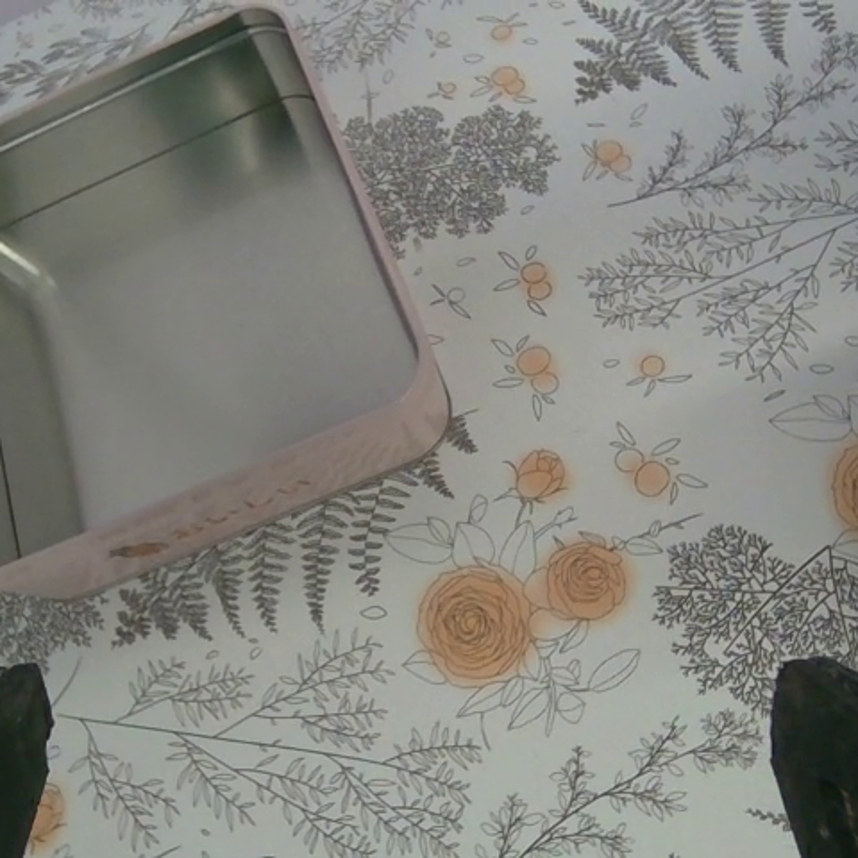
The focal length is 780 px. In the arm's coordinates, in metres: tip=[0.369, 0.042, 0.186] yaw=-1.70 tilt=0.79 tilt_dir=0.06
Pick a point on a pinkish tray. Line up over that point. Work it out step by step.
Pinkish tray: at (167, 535)
Where the gripper would land: (509, 699)
Error right in the picture ≈ -0.112 m
Error up in the picture ≈ 0.055 m
Picture right, in the arm's axes = (cos(yaw), sin(yaw)) = (cos(-1.70), sin(-1.70)) = (-0.129, -0.992)
Picture up, in the arm's axes = (-sin(yaw), cos(yaw)) = (0.992, -0.129)
Move = error right · picture right + error up · picture up = -0.112 · (-0.129, -0.992) + 0.055 · (0.992, -0.129) = (0.069, 0.104) m
Target = tip + move = (0.369, 0.042) + (0.069, 0.104) = (0.438, 0.146) m
Length of the move = √(0.069² + 0.104²) = 0.125 m
Lined up already (within 0.02 m)? 0.125 ≥ 0.02, so no
